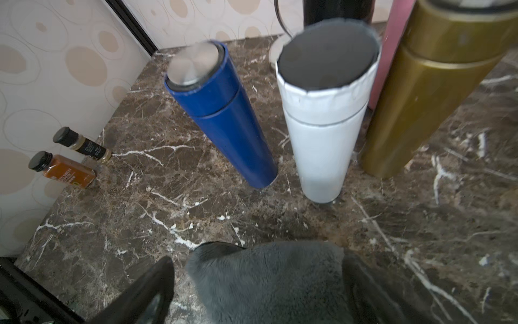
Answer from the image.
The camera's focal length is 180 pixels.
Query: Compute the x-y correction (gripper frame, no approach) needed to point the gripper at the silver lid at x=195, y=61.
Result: 0.055 m left, 0.090 m up
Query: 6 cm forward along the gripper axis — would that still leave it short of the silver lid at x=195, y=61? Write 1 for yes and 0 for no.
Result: 1
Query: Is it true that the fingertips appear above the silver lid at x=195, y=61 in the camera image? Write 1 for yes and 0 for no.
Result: 0
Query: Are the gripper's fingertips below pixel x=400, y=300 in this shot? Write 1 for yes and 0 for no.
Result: 0
